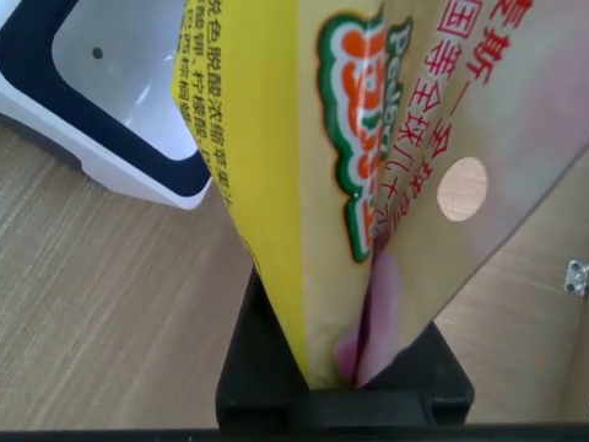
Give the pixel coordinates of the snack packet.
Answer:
(403, 172)

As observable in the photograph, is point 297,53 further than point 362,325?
No

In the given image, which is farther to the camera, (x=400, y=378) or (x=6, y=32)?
(x=6, y=32)

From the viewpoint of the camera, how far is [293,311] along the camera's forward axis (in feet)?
0.21

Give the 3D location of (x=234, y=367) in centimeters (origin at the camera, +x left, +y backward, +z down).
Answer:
(1.1, -7.1, 2.6)

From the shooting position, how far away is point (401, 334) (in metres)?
0.06

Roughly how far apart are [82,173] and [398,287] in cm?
18.8

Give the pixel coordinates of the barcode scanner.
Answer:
(71, 85)

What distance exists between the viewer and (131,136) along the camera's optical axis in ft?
0.58

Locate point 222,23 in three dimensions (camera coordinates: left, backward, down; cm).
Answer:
(0.9, -5.2, -2.6)

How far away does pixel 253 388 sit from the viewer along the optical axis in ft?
0.22

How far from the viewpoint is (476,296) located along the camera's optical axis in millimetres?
363

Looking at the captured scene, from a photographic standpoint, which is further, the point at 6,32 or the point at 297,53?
the point at 6,32

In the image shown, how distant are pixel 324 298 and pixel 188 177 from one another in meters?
0.13

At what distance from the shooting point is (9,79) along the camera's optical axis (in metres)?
0.14

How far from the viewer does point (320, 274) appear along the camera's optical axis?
0.199 ft

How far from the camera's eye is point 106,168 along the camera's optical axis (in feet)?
0.58

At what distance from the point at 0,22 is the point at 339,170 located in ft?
0.50
